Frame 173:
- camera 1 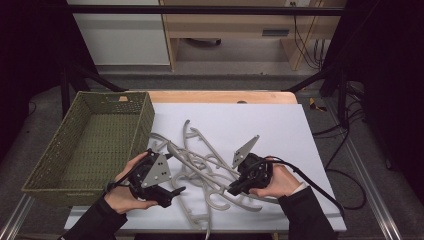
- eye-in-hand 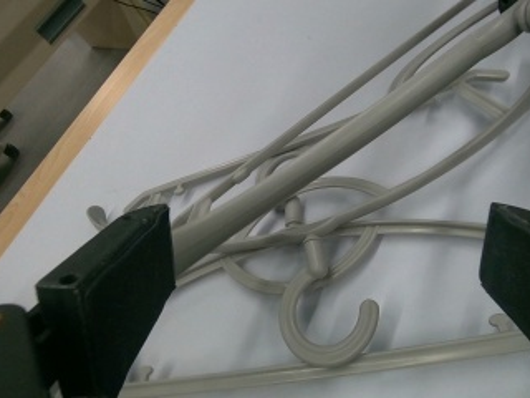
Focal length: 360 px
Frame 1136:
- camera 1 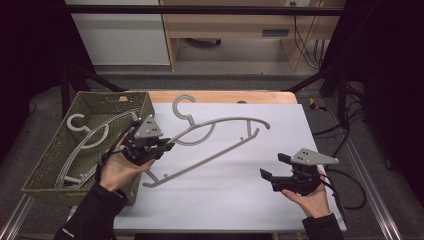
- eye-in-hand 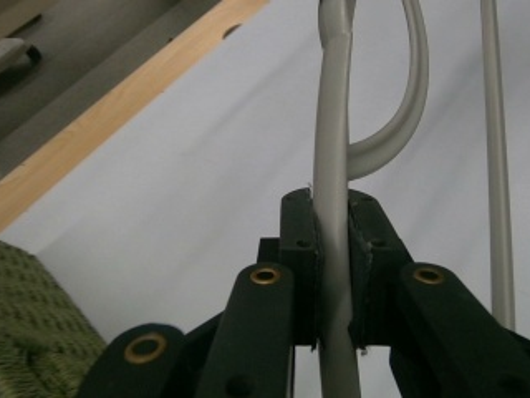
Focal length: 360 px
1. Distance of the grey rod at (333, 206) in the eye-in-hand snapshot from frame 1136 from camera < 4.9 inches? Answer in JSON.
{"value": true}
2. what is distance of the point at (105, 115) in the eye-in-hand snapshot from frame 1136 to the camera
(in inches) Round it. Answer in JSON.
{"value_in": 19}
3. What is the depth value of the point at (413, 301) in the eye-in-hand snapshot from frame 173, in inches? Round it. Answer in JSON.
{"value_in": 9}
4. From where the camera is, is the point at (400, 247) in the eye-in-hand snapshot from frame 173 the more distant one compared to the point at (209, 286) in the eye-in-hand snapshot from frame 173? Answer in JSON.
{"value": false}
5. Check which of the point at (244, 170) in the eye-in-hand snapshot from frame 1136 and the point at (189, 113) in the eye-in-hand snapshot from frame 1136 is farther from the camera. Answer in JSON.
{"value": "point at (189, 113) in the eye-in-hand snapshot from frame 1136"}
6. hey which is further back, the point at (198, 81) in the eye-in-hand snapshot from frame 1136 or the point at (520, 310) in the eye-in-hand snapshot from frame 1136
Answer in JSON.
{"value": "point at (198, 81) in the eye-in-hand snapshot from frame 1136"}
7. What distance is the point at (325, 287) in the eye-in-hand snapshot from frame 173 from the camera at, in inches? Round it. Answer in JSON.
{"value_in": 10}
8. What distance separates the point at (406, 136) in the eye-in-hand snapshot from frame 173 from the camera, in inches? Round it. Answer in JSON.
{"value_in": 11}
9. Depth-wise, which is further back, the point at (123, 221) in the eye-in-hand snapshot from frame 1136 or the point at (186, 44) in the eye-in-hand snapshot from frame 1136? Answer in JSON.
{"value": "point at (186, 44) in the eye-in-hand snapshot from frame 1136"}
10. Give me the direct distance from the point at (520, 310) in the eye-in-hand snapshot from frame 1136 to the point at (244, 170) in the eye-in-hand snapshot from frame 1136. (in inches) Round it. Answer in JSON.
{"value_in": 10}
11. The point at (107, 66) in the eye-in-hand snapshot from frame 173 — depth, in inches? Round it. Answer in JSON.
{"value_in": 71}
